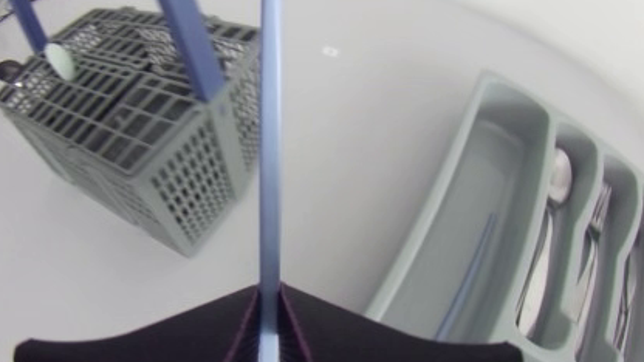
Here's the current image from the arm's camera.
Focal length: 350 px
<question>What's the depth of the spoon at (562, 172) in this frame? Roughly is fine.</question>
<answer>approximately 30 cm</answer>
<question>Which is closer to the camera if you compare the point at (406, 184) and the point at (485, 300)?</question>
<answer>the point at (485, 300)</answer>
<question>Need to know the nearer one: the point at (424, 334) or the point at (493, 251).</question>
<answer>the point at (424, 334)</answer>
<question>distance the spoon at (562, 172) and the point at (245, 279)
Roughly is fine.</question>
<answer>approximately 32 cm</answer>
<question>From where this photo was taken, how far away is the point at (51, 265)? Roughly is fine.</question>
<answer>approximately 25 cm</answer>
